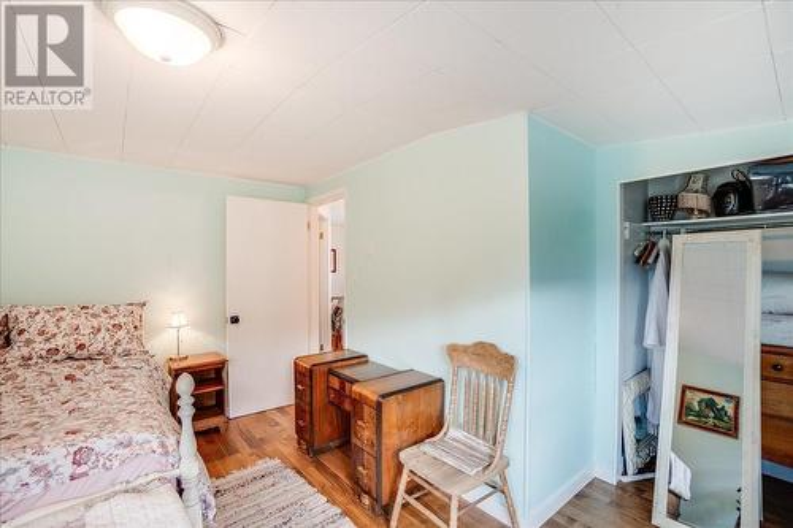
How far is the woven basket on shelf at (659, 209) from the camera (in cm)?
254.1
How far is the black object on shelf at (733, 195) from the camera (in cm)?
224.6
